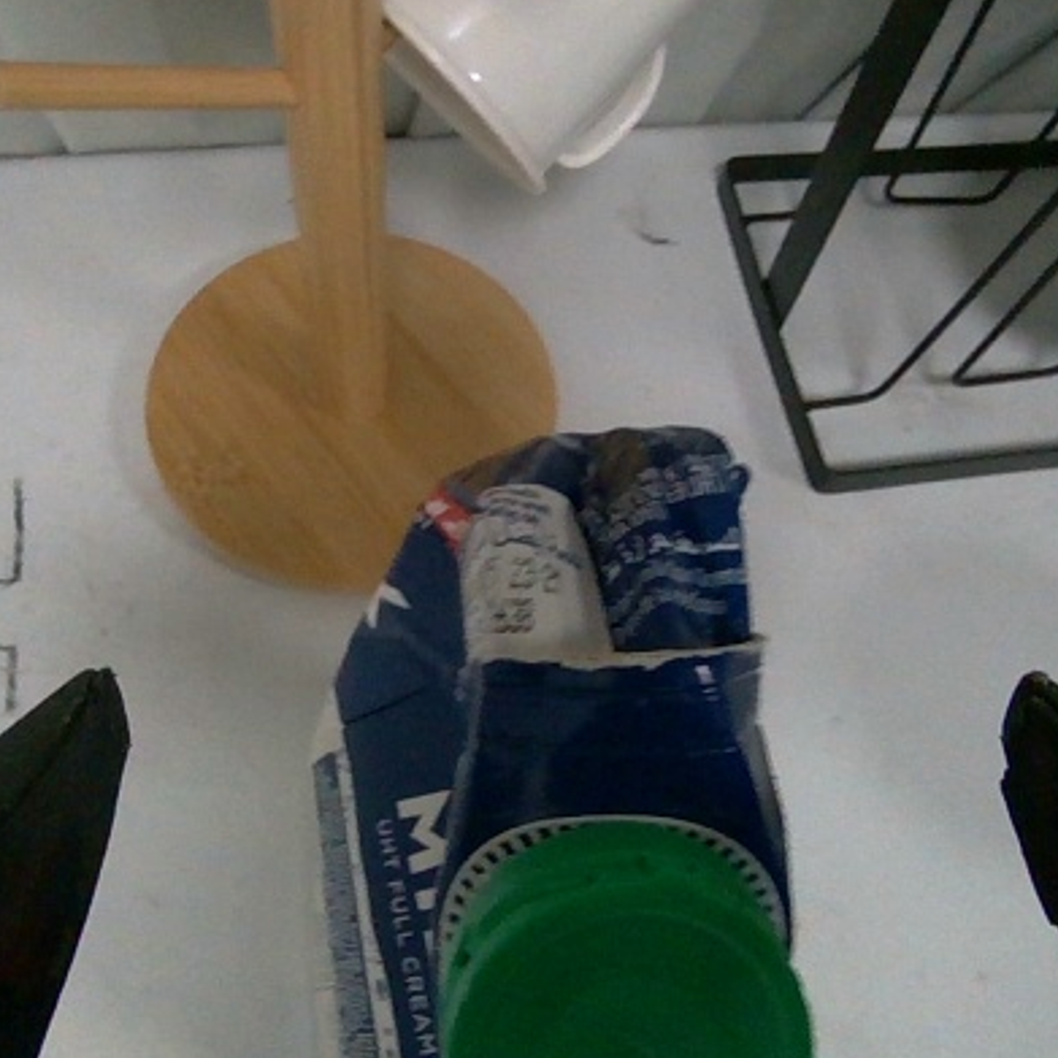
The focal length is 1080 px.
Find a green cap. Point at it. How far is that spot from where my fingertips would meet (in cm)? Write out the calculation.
Where the fingertips would meet: pixel (541, 682), depth ≈ 10.2 cm
Green cap: pixel (618, 959), depth ≈ 8.3 cm
Forward = object depth - fingertip depth = 8.3 - 10.2 = -1.9 cm
Right of the fingertips ≈ 0.4 cm
Down from the fingertips ≈ 1.7 cm
Total distance = √(forward² + right² + down²) = √((-1.9)² + 0.4² + 1.7²) = 2.6 cm
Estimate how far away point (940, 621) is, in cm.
32.5
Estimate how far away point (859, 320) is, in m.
0.371
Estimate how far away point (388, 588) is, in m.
0.173
